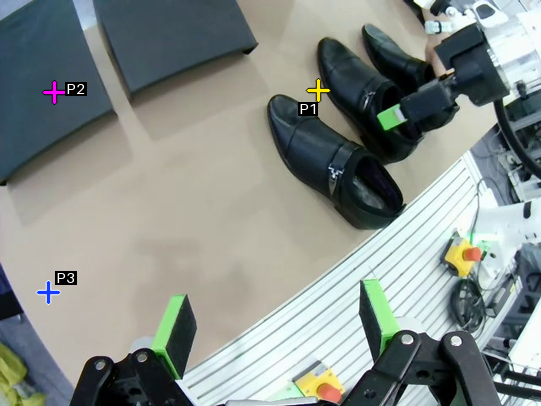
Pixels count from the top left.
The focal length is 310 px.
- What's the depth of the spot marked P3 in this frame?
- About 36.0 centimetres.
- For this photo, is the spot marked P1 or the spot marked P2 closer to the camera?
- The spot marked P2.
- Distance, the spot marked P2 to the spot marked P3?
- About 29.1 centimetres.
